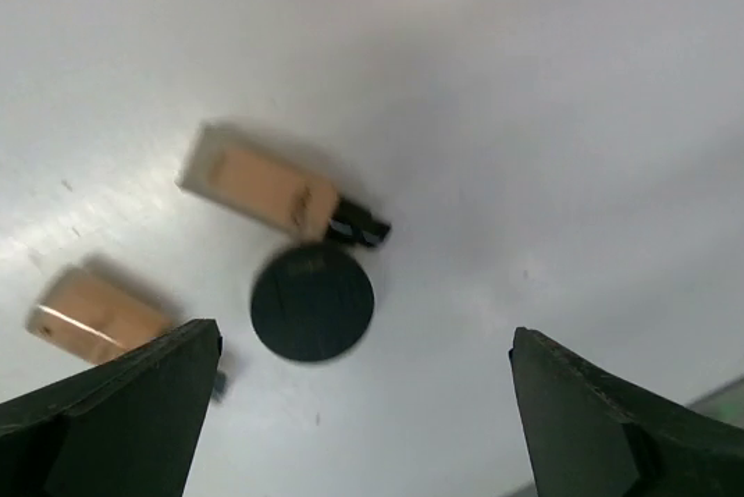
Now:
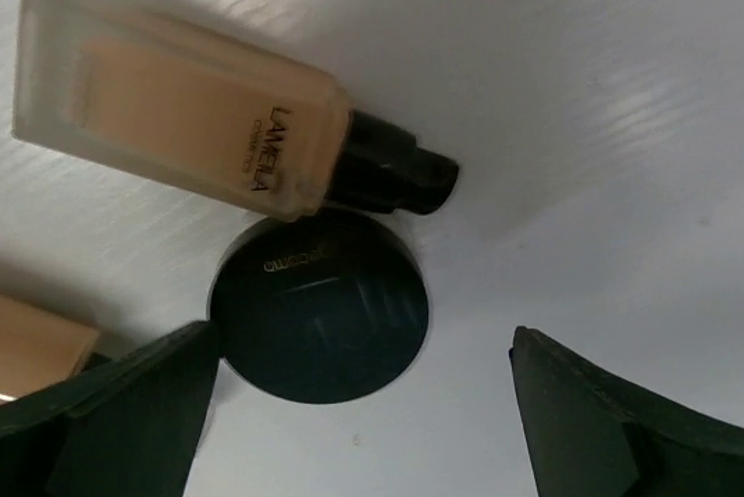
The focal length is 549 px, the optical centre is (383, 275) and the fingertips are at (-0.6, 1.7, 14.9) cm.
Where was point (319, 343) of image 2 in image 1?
[312, 319]
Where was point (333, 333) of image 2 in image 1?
[320, 313]
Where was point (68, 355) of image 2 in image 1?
[153, 325]
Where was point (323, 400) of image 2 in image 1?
[310, 359]
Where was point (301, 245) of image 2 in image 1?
[308, 261]
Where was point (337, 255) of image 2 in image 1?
[327, 266]
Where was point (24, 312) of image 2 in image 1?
[128, 297]
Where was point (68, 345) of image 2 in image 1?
[153, 320]
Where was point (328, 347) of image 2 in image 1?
[317, 322]
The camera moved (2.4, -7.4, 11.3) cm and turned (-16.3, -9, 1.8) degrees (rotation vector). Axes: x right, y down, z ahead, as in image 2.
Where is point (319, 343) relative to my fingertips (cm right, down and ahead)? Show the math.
In image 1: (312, 319)
Lens distortion: small
Without the rotation = (312, 319) rotated by (16.3, 9, -1.8) degrees = (398, 162)
Parallax in y = 162 - 343 = -181 px
Pixels from centre = 162 - 275 = -113 px
Depth = (focal length * move down - pixels from centre * move ahead) / parallax = (549 * (-7.4) - (-113) * 11.3) / (-181) = (-4062.6 - (-1276.9)) / (-181) = -2785.7 / (-181) = 15.4 cm
Right of the camera = (x - centre x) * depth / focal length = (319 - 383) * 15.4 / 549 = -1.8 cm
Down from the camera = (y - centre y) * depth / focal length = (343 - 275) * 15.4 / 549 = 1.9 cm
Offset = (right, down, depth) - fingertips = (-1.8, 1.9, 15.4) - (-0.6, 1.7, 14.9) = (-1.2, 0.2, 0.5) cm
Would closing now pinch that exact spot? yes
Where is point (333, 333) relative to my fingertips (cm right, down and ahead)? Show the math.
In image 1: (320, 313)
Lens distortion: small
Without the rotation = (320, 313) rotated by (16.3, 9, -1.8) degrees = (405, 155)
Parallax in y = 155 - 333 = -178 px
Pixels from centre = 155 - 275 = -120 px
Depth = (focal length * move down - pixels from centre * move ahead) / parallax = (549 * (-7.4) - (-120) * 11.3) / (-178) = (-4062.6 - (-1356)) / (-178) = -2706.6 / (-178) = 15.2 cm
Right of the camera = (x - centre x) * depth / focal length = (333 - 383) * 15.2 / 549 = -1.4 cm
Down from the camera = (y - centre y) * depth / focal length = (333 - 275) * 15.2 / 549 = 1.6 cm
Offset = (right, down, depth) - fingertips = (-1.4, 1.6, 15.2) - (-0.6, 1.7, 14.9) = (-0.8, -0.1, 0.3) cm
Would closing now pinch that exact spot? yes
